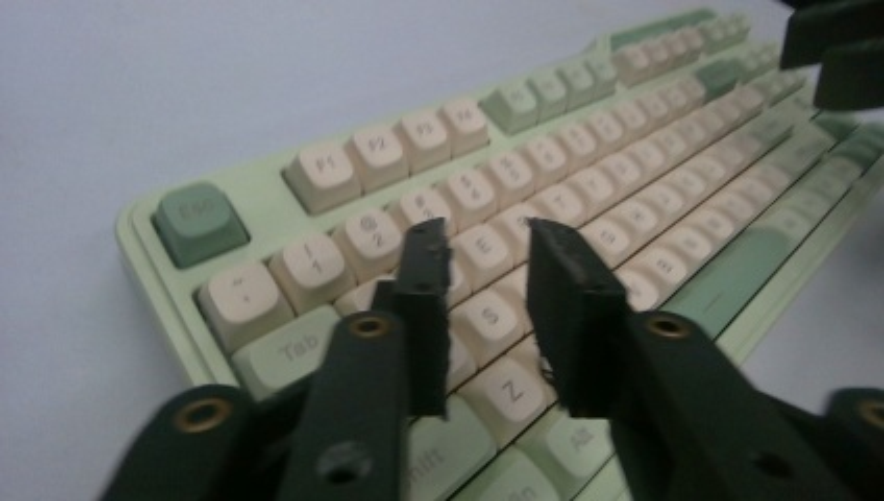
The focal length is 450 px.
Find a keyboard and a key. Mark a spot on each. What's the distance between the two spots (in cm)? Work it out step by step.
Keyboard: pixel (657, 142), depth ≈ 19.4 cm
Key: pixel (244, 305), depth ≈ 10.8 cm
Gap across the image ≈ 15.2 cm
Depth gap = 19.4 − 10.8 = 8.6 cm
Straight-line distance = √(gap across the image² + depth gap²) = √(15.2² + 8.6²) = 17.5 cm
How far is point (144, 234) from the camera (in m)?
0.119
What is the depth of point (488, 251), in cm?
13.9
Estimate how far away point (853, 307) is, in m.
0.206
